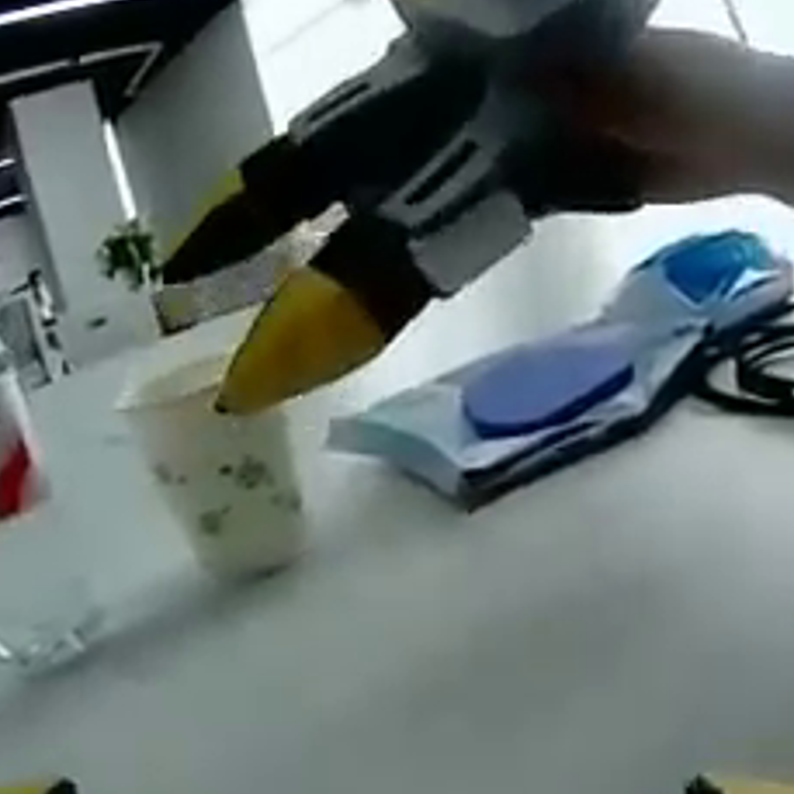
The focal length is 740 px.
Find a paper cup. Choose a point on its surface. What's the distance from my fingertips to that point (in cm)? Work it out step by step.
Where the fingertips would meet: pixel (384, 730), depth ≈ 12.4 cm
Paper cup: pixel (223, 469), depth ≈ 27.4 cm
Ahead = object depth − fingertip depth = 27.4 − 12.4 = 15.0 cm
Right of the fingertips ≈ -6.4 cm
Down from the fingertips ≈ -4.2 cm
Total distance = √(ahead² + right² + down²) = √(15.0² + (-6.4)² + (-4.2)²) = 16.8 cm
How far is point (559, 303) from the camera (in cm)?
65.5
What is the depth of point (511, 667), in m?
0.21
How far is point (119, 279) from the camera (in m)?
3.71
